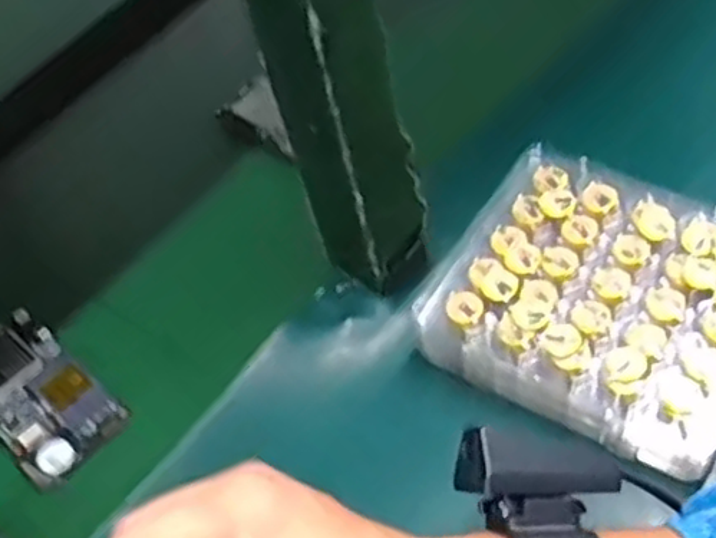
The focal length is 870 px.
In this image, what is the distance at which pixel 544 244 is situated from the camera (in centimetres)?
49.1

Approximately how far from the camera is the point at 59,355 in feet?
1.84

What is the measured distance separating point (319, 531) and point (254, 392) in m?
0.19

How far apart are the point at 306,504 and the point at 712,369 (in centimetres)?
22.5

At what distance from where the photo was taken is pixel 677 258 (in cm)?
45.5

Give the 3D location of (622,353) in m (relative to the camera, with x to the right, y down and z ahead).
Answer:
(0.135, 0.043, 0.428)

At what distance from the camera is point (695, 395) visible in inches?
16.28

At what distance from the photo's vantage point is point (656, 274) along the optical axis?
463 millimetres

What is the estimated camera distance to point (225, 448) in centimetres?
49.9

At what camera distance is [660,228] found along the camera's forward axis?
473mm

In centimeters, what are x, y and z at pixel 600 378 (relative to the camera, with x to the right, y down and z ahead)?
(12.4, 5.5, 42.7)

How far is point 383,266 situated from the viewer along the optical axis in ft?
1.63

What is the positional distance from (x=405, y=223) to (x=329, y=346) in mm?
85

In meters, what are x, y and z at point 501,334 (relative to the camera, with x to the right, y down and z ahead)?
(0.077, 0.036, 0.453)

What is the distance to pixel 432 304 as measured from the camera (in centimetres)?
48.2
